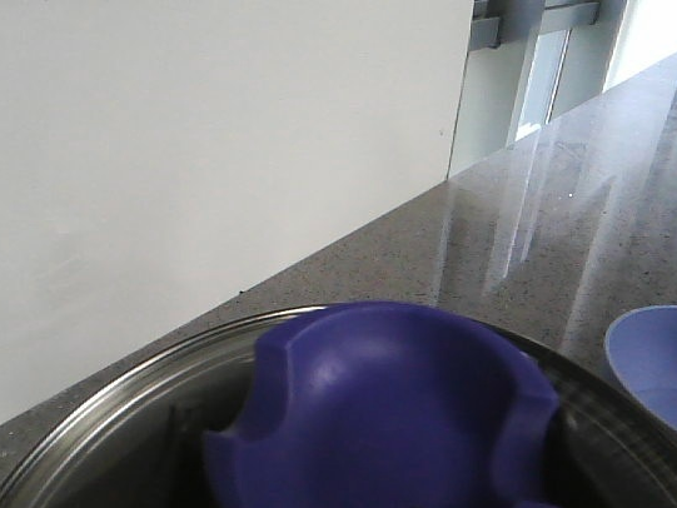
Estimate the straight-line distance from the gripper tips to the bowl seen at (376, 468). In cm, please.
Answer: 1.7 cm
